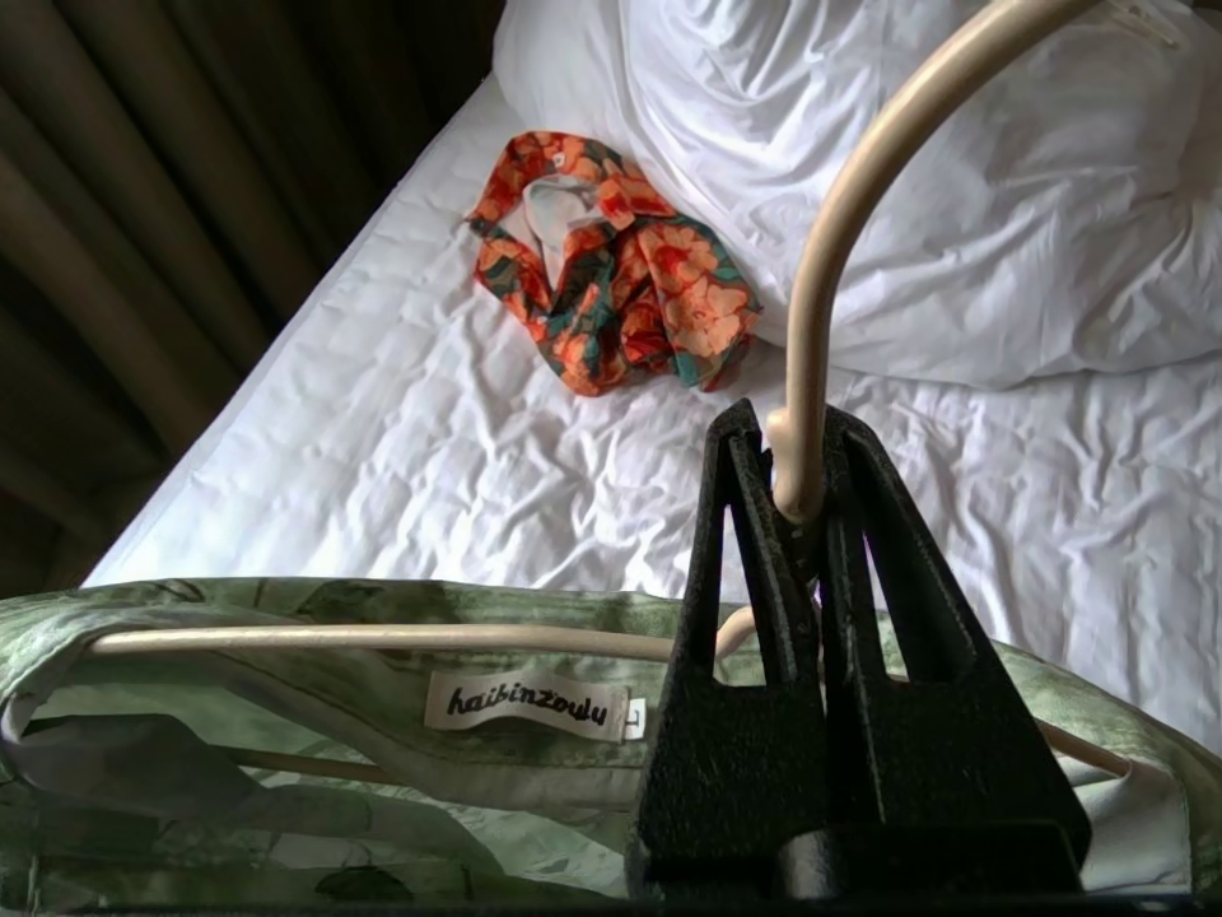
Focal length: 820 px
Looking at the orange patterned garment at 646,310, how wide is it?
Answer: 22.9 cm
